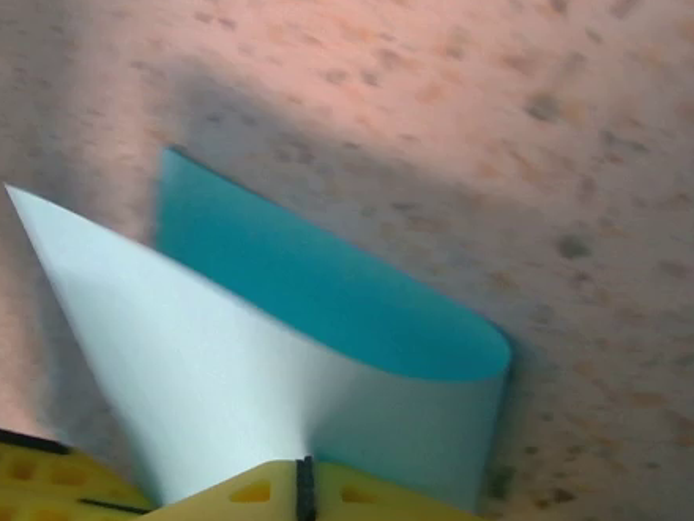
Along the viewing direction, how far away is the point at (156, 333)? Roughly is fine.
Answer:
roughly 13cm
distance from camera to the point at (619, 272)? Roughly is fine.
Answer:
roughly 7cm
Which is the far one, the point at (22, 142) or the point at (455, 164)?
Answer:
the point at (22, 142)
